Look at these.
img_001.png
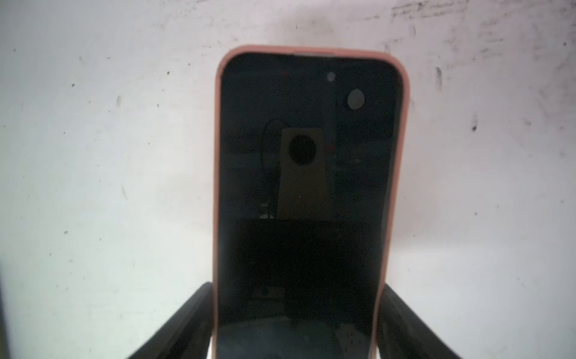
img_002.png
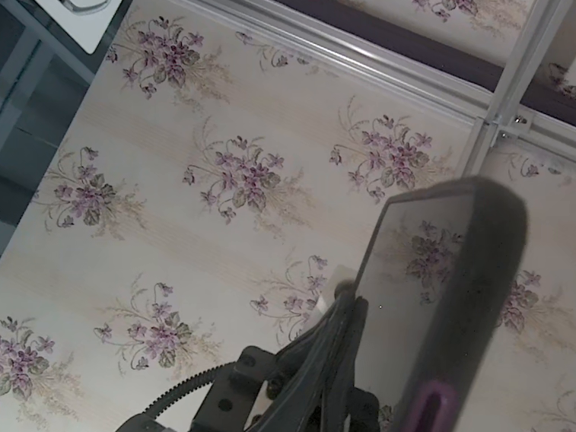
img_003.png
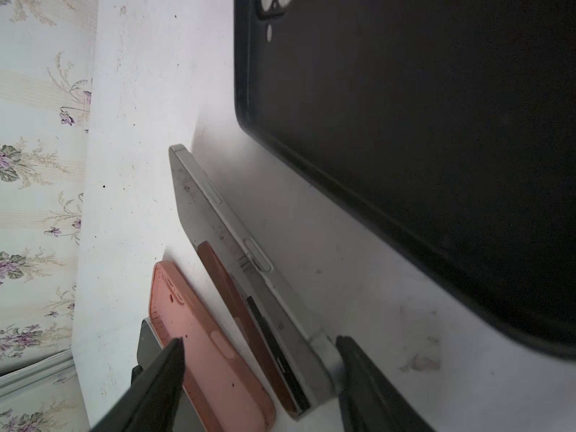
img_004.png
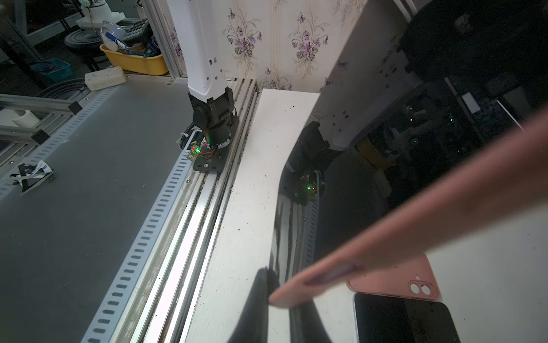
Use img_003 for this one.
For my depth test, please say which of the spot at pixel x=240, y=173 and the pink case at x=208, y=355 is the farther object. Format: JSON {"result": "pink case at x=208, y=355"}
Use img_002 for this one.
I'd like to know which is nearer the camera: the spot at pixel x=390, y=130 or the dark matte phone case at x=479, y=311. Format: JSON {"result": "dark matte phone case at x=479, y=311"}
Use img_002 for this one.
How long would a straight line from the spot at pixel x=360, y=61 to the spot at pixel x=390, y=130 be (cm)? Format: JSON {"result_cm": 9.9}
